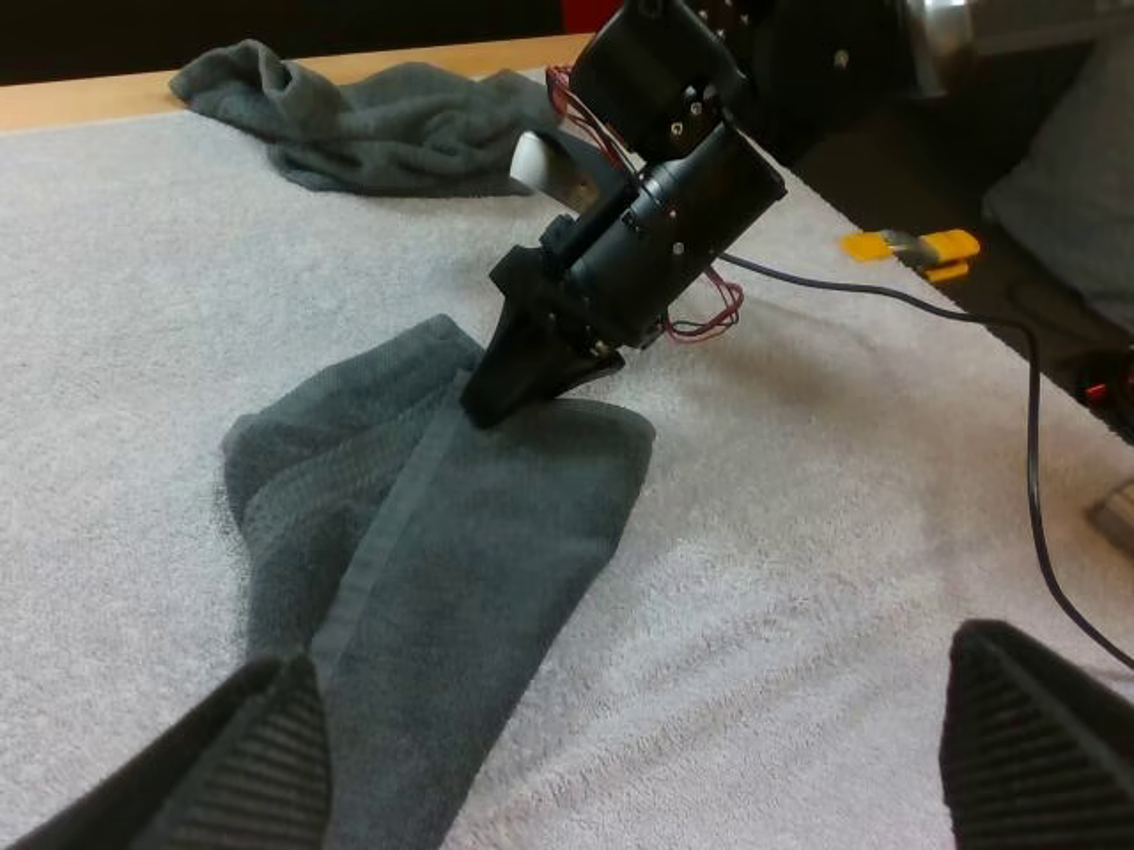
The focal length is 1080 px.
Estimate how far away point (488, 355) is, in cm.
51.1
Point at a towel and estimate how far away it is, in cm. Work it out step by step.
Location: (427, 548)
Endpoints: (225, 475), (537, 662)
Span in pixels = sqrt((537 - 225)^2 + (662 - 475)^2) = 364 px
Actual span: about 16.7 cm
Depth = focal length * actual span / span in pixels = 1080 * 16.7 / 364 = 49.5 cm
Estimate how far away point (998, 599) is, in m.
0.564
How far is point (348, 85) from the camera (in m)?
0.761
